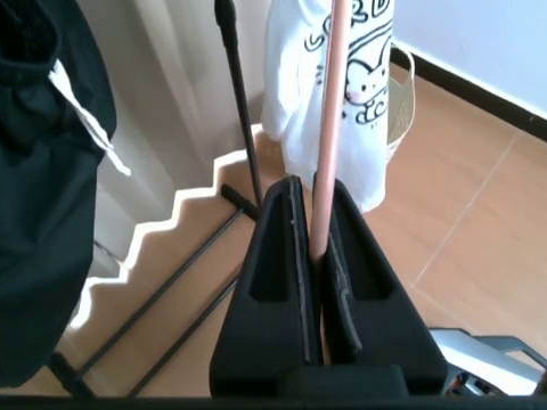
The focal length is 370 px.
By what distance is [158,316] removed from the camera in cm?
124.4

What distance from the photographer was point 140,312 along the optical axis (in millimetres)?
1247

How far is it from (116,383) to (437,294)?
3.439 ft

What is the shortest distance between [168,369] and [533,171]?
4.803ft

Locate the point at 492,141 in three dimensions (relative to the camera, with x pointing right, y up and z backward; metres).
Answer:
(0.870, 0.251, -1.456)

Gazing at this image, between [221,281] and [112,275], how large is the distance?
0.359 metres

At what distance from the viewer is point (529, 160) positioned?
4.585 feet

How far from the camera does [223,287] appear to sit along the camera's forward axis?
4.157 ft

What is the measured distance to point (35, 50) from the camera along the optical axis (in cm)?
40.4

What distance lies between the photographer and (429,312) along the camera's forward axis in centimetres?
115.7

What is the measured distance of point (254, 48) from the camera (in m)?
1.211

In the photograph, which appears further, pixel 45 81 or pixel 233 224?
pixel 233 224

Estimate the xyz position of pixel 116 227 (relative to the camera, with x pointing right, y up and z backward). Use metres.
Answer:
(-0.489, -0.069, -1.171)

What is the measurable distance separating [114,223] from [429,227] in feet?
3.447

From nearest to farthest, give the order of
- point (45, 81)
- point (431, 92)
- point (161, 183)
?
point (45, 81)
point (161, 183)
point (431, 92)

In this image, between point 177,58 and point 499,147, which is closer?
point 177,58

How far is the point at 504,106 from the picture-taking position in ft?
4.761

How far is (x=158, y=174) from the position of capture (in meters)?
1.236

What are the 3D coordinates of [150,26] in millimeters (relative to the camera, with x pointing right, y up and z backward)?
(-280, 410, -855)

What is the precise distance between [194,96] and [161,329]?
76.5 cm

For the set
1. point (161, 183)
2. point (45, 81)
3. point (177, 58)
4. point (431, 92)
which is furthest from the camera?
point (431, 92)

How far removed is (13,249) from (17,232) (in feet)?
0.057

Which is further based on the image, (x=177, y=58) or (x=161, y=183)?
(x=161, y=183)
